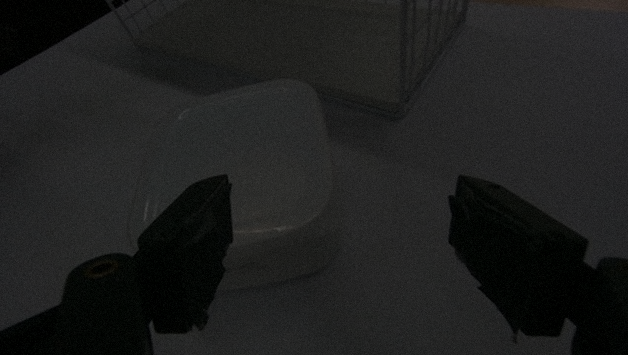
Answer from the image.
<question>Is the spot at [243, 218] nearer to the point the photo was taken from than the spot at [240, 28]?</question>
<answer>yes</answer>
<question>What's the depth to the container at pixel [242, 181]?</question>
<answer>about 0.174 meters</answer>
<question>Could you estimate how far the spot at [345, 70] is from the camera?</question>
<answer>about 0.306 meters</answer>
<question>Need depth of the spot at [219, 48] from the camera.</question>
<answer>about 0.382 meters</answer>
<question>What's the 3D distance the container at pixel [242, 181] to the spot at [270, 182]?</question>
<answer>about 0.016 meters</answer>
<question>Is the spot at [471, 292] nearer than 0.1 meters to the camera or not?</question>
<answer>no</answer>
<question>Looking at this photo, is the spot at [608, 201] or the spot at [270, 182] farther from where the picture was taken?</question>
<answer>the spot at [608, 201]</answer>
